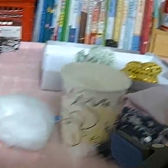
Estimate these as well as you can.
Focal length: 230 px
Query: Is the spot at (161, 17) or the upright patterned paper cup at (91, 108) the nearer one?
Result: It looks like the upright patterned paper cup at (91, 108) is nearer.
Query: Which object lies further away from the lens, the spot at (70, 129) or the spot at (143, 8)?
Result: Probably the spot at (143, 8).
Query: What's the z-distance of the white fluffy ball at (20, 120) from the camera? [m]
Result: Its depth is about 0.235 meters.
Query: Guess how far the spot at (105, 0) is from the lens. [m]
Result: 0.676 meters.
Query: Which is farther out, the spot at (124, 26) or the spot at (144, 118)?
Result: The spot at (124, 26) is deeper.
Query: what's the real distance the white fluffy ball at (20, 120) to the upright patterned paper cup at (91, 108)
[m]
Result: Looks like 0.077 meters.
